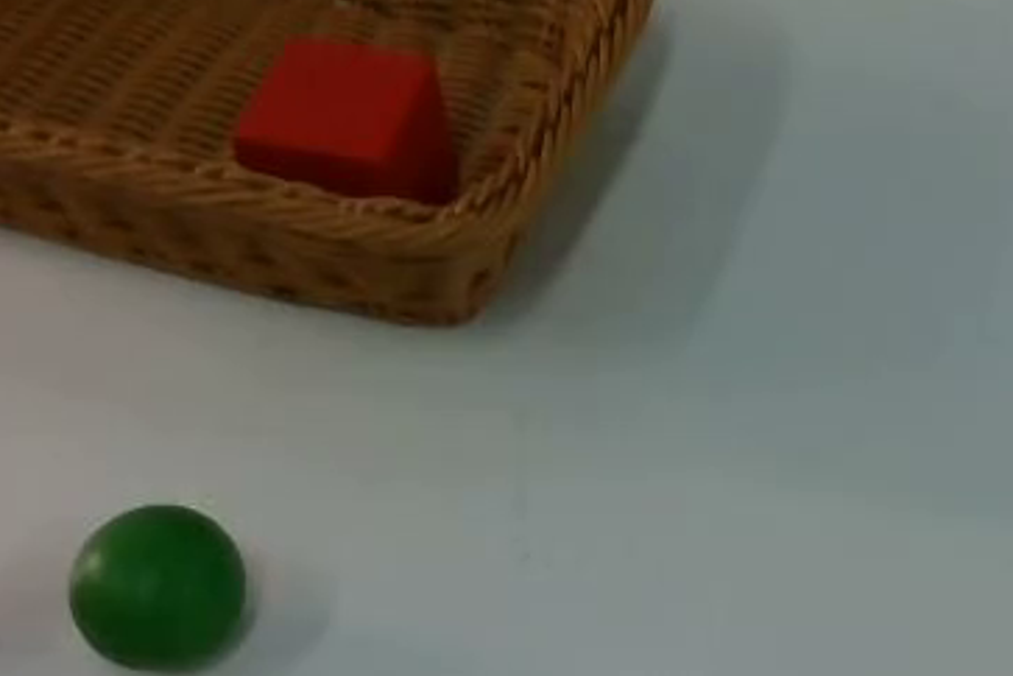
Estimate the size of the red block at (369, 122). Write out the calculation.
True size ≈ 6.1 cm
Opposite edges: (249, 107), (449, 132)
Size in pixels = √((449 - 249)² + (132 - 107)²) = 202 px
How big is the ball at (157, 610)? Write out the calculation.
True size ≈ 4.2 cm
Opposite edges: (157, 507), (157, 669)
Size in pixels = 669 - 507 = 162 px
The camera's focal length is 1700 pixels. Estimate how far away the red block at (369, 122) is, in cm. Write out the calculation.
Distance from the camera = focal length · true size / size in pixels = 1700 · 6.1 / 202 = 51.3 cm
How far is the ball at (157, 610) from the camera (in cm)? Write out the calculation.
Distance from the camera = focal length · true size / size in pixels = 1700 · 4.2 / 162 = 44.1 cm
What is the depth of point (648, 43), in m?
0.645
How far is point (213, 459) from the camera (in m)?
0.512
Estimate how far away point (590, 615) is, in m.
0.475
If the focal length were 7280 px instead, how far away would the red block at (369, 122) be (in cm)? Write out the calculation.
Distance from the camera = focal length · true size / size in pixels = 7280 · 6.1 / 202 = 219.8 cm
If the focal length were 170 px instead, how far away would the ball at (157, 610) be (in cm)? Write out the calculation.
Distance from the camera = focal length · true size / size in pixels = 170 · 4.2 / 162 = 4.4 cm
